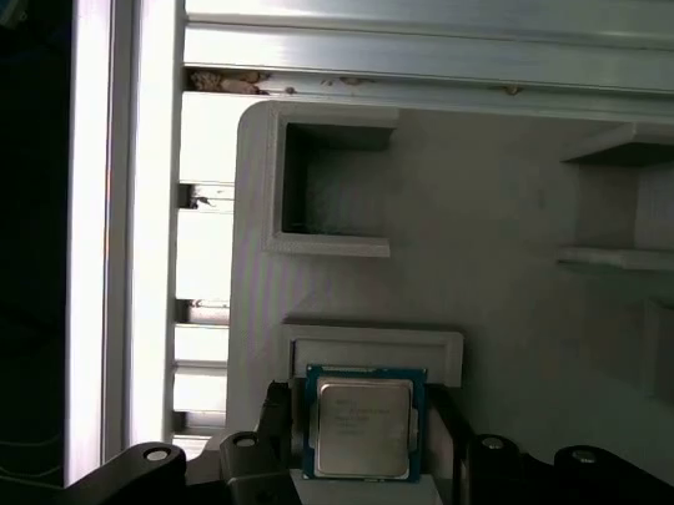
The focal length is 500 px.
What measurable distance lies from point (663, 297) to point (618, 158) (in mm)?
53

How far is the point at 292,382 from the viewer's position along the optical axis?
15.7 centimetres

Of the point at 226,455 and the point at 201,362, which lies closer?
the point at 226,455

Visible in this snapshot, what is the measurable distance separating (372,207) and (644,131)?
0.08 metres

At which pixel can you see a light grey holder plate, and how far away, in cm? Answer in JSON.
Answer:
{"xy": [502, 213], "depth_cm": 16.5}

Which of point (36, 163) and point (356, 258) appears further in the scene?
point (36, 163)

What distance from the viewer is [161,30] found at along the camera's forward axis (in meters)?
0.17

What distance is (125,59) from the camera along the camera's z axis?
16.8 cm

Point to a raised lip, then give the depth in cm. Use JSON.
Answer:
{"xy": [372, 347], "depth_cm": 15.8}

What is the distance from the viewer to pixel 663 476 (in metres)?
0.17

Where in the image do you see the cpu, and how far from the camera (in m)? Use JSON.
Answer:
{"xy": [365, 424], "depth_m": 0.154}

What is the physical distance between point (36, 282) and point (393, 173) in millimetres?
1060

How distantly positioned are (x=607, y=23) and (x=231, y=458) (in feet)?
0.60

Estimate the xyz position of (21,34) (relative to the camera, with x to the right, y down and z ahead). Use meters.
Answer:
(-0.629, -0.436, 0.973)

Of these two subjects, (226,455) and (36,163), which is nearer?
(226,455)

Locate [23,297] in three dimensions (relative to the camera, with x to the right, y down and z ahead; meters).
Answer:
(-0.647, 0.093, 1.009)

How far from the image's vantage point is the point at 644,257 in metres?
0.13

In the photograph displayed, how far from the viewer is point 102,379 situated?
0.566ft

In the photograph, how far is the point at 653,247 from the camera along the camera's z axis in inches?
6.19

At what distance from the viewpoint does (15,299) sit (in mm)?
1010
